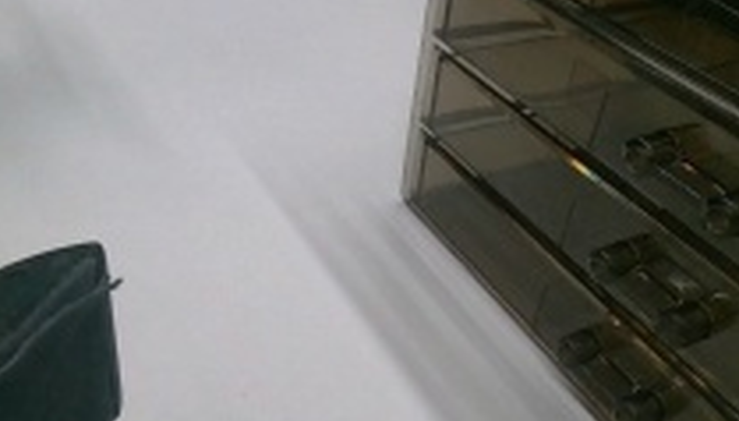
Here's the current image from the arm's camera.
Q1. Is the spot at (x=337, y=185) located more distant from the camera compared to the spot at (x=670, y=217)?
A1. yes

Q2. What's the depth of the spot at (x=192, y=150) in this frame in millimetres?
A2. 321

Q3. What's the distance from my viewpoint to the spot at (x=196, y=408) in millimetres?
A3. 217

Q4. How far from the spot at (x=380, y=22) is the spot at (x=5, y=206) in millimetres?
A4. 238

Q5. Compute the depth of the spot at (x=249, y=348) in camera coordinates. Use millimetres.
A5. 237

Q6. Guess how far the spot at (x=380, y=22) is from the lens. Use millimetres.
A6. 444

